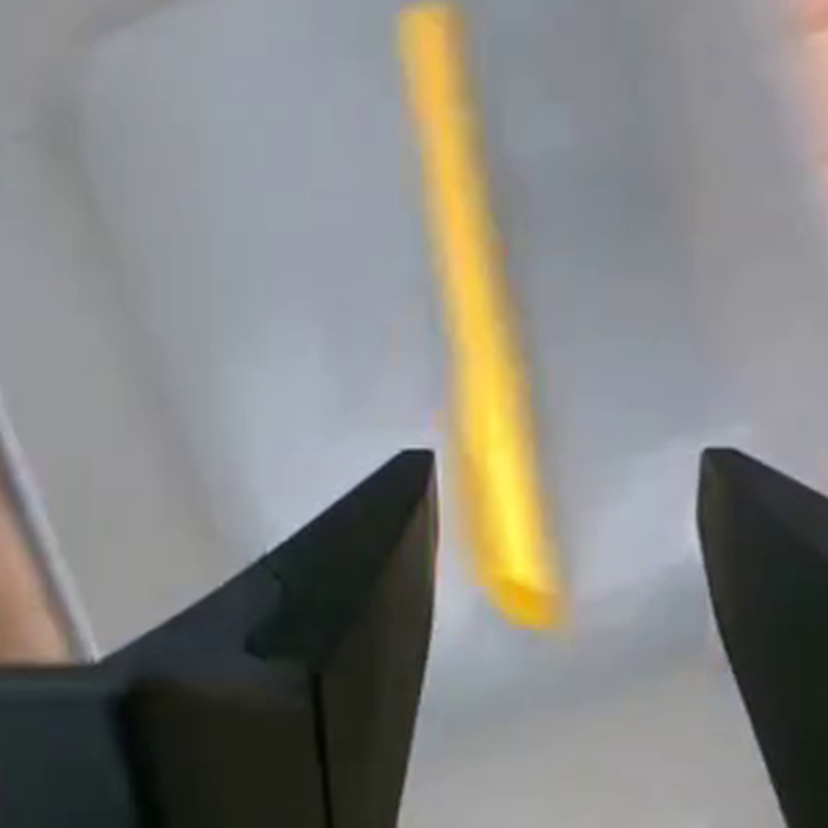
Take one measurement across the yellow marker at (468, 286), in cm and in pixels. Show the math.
Physical size ≈ 13.8 cm
Edges: (421, 2), (525, 626)
Size in the image = √((525 − 421)² + (626 − 2)²) = 633 px
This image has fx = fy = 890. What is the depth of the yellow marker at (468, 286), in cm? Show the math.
Depth = focal length × physical size / size in the image = 890 × 13.8 / 633 = 19.4 cm
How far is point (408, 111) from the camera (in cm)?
19.0
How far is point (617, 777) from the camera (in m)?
0.206
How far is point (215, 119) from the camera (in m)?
0.192
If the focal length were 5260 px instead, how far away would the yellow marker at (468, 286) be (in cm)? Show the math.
Depth = focal length × physical size / size in the image = 5260 × 13.8 / 633 = 114.7 cm
